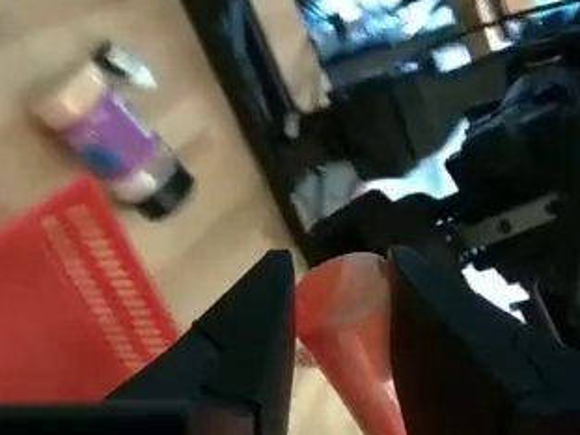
[request] Does the spot at pixel 30,0 or the spot at pixel 558,368 sit farther from the camera?
[reply] the spot at pixel 30,0
[request] From where this photo was taken, how far away is the spot at pixel 508,260? Report lengths in centimetres. No need to be exact.
[reply] 25 centimetres
[request] closer one? the spot at pixel 420,267 / the spot at pixel 263,374
[reply] the spot at pixel 263,374
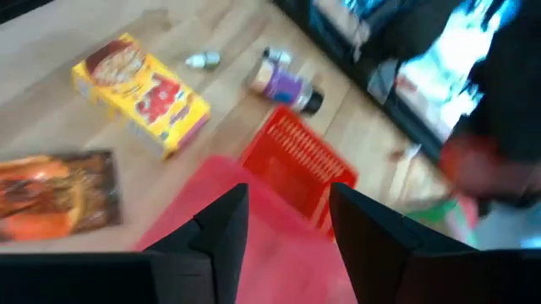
[request] From where this photo was taken, how far away is the spot at pixel 132,78? Report lengths in centimetres. No need to be exact.
[reply] 28 centimetres
[request] closer one? the spot at pixel 142,102 / the spot at pixel 379,179
[reply] the spot at pixel 142,102
